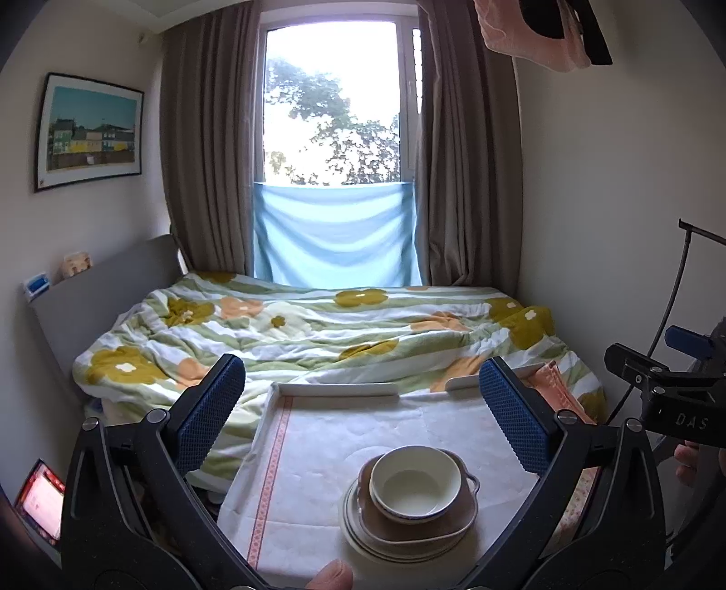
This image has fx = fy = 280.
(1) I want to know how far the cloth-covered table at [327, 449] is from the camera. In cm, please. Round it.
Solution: About 43 cm.
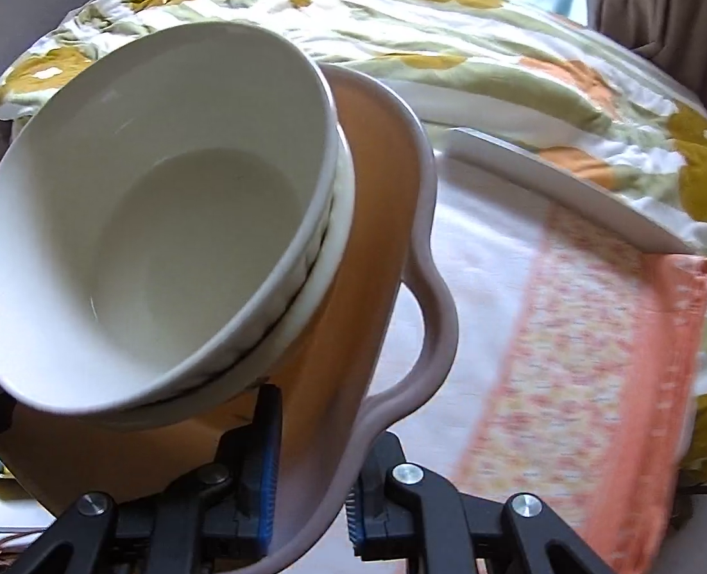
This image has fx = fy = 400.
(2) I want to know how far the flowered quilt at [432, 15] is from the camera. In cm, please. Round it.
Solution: About 79 cm.
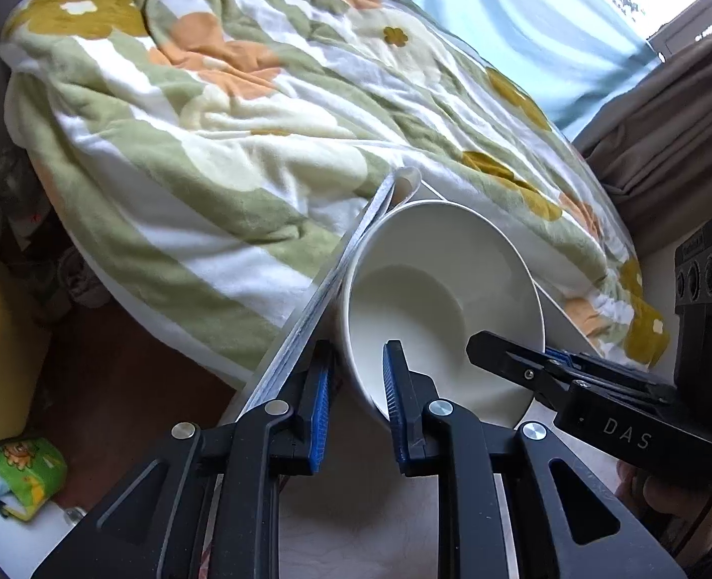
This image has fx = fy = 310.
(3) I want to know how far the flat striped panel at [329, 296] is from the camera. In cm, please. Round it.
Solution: About 11 cm.
